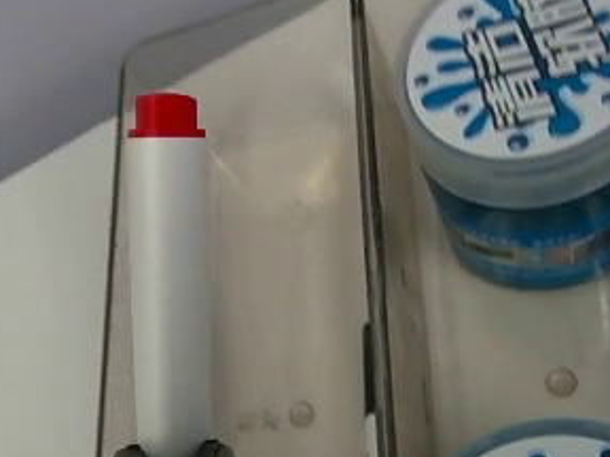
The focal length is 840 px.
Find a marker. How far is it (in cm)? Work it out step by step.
Pixel: (166, 147)
Opposite edges: (138, 436), (212, 434)
Span in the image = sqrt((212 - 138)^2 + (436 - 434)^2) = 74 px
Actual span ≈ 1.2 cm
Depth = focal length * actual span / span in the image = 840 * 1.2 / 74 = 13.6 cm
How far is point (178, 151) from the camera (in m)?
0.129
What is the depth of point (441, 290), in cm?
26.5
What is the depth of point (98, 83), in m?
0.368
